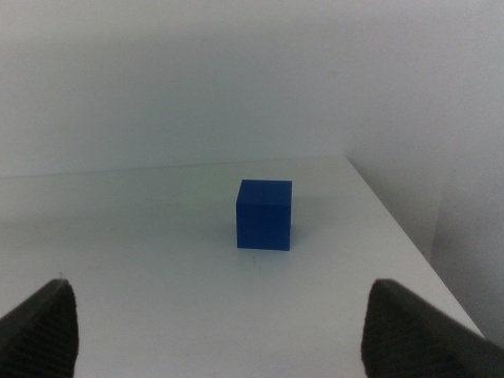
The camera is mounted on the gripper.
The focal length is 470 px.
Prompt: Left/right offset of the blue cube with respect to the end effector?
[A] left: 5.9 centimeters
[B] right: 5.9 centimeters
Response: B

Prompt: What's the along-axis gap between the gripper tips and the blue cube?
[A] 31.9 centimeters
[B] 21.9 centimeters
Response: A

